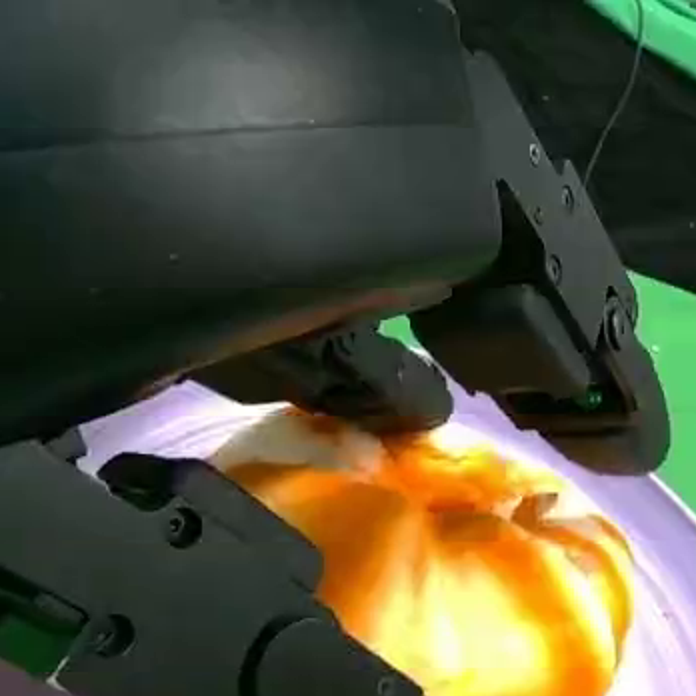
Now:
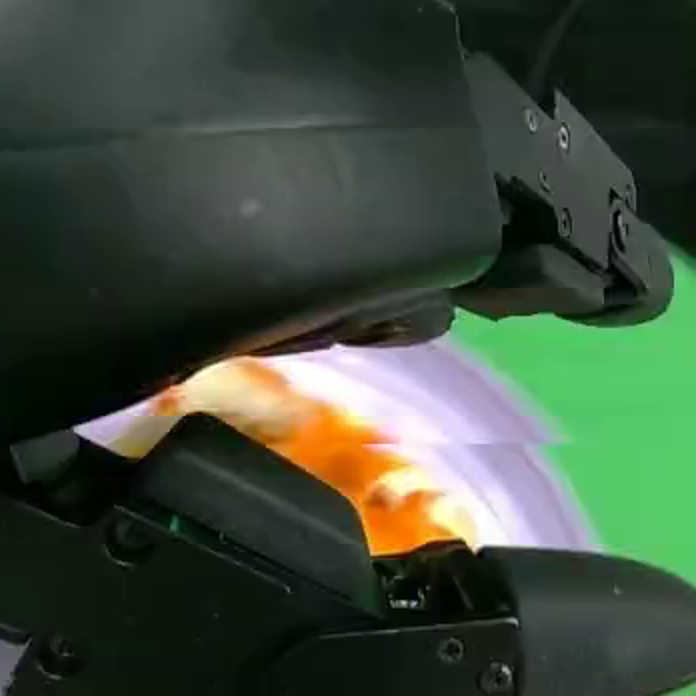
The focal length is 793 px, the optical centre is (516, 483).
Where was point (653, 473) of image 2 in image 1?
out of view
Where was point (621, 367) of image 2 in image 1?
out of view
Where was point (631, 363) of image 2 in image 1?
out of view
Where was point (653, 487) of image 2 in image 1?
out of view
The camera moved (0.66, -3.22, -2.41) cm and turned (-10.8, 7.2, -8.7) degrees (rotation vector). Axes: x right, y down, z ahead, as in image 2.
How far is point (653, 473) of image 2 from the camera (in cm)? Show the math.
In image 1: out of view, so can't triangulate
Depth: about 34.6 cm
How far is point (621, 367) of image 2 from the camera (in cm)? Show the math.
In image 1: out of view, so can't triangulate
Depth: about 38.2 cm
